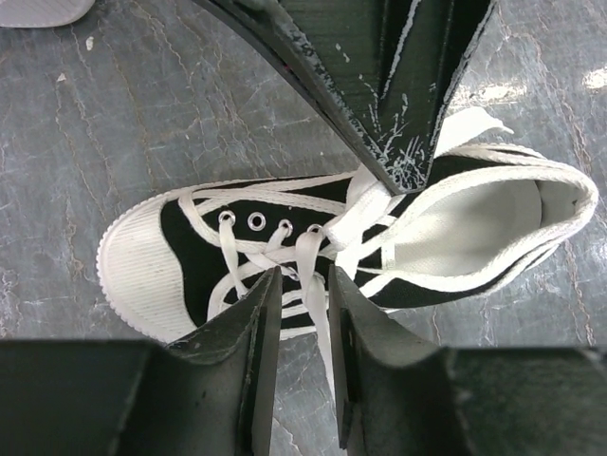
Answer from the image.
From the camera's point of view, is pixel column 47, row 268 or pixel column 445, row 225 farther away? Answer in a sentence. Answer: Comparing how far pixel column 445, row 225 and pixel column 47, row 268 are from the camera, the farther is pixel column 47, row 268.
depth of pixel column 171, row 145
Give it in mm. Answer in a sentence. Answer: Pixel column 171, row 145 lies at roughly 227 mm from the camera.
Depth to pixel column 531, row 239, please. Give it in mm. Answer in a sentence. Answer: From where the picture was taken, pixel column 531, row 239 is about 149 mm away.
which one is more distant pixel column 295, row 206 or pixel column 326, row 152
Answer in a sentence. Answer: Given pixel column 295, row 206 and pixel column 326, row 152, the farther one from the lens is pixel column 326, row 152.
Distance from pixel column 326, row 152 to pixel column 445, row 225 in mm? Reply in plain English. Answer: Straight-line distance, pixel column 445, row 225 to pixel column 326, row 152: 81 mm.
